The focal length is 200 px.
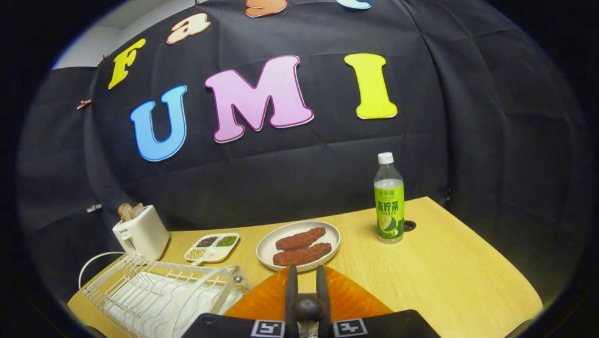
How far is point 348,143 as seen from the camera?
666 mm

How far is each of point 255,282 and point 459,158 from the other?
0.853 meters

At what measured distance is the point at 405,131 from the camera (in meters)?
0.655

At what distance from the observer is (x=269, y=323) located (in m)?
0.057

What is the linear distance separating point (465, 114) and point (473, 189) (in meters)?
0.341

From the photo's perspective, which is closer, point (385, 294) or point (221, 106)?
point (385, 294)

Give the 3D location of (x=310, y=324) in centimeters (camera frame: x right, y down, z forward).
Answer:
(0.4, 8.3, 6.6)

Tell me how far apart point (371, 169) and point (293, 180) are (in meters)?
0.276

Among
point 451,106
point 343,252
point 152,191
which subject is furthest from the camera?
point 152,191

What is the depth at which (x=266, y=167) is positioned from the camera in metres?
0.683

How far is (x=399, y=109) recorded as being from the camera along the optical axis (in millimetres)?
646

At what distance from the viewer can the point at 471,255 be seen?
0.228 m

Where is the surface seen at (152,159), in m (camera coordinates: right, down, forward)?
(-0.624, -0.062, 0.680)

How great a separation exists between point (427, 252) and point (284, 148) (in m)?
0.548

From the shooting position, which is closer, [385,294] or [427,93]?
[385,294]

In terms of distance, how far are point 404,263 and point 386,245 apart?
0.075 m

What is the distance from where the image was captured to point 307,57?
2.049 ft

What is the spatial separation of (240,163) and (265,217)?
24.3 cm

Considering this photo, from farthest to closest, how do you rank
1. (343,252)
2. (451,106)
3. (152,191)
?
(152,191) → (451,106) → (343,252)

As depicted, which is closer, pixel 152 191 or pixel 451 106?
pixel 451 106

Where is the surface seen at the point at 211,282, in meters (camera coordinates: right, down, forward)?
(-0.201, 0.280, 0.343)

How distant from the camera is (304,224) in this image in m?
0.529

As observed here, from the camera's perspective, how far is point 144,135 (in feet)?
2.171
